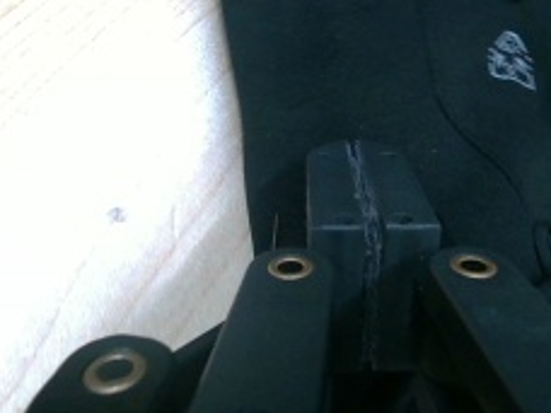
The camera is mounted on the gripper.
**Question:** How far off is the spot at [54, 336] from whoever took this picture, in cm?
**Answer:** Estimated at 10.8 cm.

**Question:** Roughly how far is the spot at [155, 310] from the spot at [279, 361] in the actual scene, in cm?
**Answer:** I'd say 5.9 cm.

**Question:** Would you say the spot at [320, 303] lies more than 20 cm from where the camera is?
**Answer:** No

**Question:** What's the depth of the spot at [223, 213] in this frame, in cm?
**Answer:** The depth is 11.9 cm.

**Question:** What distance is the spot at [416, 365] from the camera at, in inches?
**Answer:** Roughly 3.4 in.

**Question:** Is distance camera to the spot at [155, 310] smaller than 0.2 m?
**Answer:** Yes

